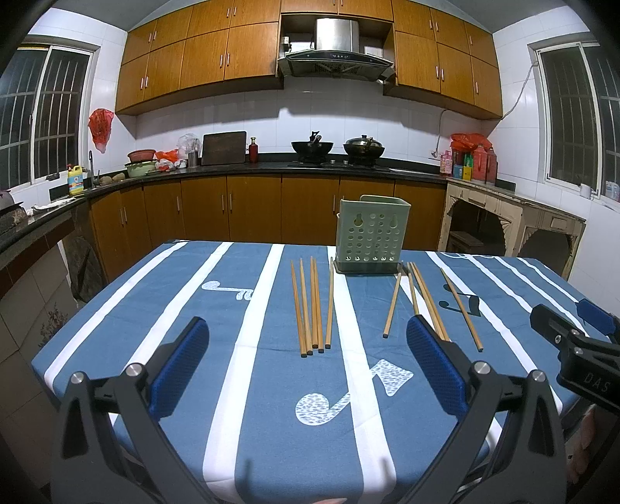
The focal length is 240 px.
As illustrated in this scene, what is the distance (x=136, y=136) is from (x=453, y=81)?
3179 millimetres

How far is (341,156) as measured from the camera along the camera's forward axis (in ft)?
6.49

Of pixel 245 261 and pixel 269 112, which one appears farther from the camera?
pixel 269 112

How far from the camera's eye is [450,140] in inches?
73.52

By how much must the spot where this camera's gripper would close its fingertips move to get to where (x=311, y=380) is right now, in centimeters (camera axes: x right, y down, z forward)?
(0.2, 10.5, 10.3)

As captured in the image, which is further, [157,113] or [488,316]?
[157,113]

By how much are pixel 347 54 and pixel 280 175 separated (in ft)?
3.51

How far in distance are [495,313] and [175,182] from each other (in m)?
1.91

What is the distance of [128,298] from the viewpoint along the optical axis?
0.33 metres

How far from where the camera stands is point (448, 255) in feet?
1.88

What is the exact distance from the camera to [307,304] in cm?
37.0

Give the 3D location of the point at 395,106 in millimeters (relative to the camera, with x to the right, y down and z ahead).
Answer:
(797, -1354, 1789)

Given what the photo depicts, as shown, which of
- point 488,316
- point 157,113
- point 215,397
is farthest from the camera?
point 157,113

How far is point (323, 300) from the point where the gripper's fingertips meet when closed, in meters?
0.26

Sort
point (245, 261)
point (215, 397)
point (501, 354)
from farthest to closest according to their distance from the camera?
point (245, 261), point (501, 354), point (215, 397)

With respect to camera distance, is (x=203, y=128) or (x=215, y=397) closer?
(x=215, y=397)

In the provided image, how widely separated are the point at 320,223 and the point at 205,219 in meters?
0.85

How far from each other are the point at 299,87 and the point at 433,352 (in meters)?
2.27

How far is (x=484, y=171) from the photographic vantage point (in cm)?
159.7

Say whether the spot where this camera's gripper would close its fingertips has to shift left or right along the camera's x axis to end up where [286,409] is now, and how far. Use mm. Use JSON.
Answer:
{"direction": "left", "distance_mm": 23}

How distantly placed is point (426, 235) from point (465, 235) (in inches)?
13.26

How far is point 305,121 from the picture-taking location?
1.88m

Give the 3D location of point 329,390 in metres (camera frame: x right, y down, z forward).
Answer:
(0.022, 0.146, 0.221)

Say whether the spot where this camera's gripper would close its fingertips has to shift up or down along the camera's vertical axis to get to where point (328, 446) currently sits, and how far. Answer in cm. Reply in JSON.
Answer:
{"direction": "down", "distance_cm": 13.8}

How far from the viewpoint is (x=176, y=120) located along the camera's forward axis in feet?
6.06

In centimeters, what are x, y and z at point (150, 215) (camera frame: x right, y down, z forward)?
(-130.6, -30.5, 162.9)

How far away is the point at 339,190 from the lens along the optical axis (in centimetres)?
155.0
